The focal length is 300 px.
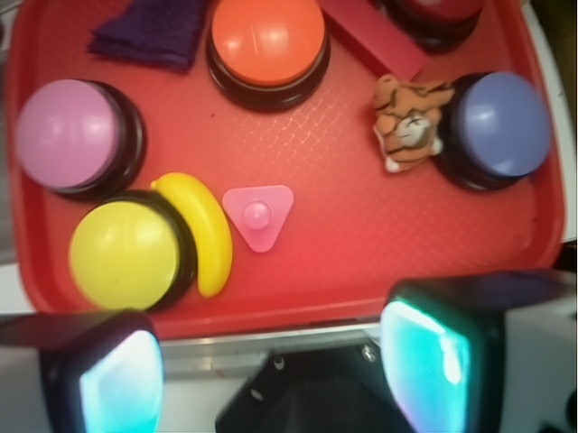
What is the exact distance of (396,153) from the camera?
0.20 metres

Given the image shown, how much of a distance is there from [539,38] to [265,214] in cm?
28.8

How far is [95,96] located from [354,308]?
0.22m

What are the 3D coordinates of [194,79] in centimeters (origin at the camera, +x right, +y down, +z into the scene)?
(-5.8, -10.2, 21.1)

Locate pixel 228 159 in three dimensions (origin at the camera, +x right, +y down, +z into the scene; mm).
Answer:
(-32, -44, 211)

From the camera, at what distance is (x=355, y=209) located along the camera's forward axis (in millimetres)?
215

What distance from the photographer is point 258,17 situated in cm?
17.8

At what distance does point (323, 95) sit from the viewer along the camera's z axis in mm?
213

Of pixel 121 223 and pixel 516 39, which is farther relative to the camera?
pixel 516 39

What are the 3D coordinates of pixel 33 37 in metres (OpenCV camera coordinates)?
(-0.189, -0.144, 0.208)

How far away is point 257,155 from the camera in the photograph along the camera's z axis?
0.696 feet

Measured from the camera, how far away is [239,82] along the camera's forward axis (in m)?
0.19

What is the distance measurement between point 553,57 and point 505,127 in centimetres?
12.8

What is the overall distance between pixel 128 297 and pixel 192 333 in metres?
0.05

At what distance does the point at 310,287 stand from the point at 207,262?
7.6 centimetres

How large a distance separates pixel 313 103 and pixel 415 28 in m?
0.09

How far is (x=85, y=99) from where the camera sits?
0.18 meters

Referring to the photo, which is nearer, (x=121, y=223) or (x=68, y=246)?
(x=121, y=223)

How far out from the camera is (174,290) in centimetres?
19.0

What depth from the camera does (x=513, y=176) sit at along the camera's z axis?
0.628 ft
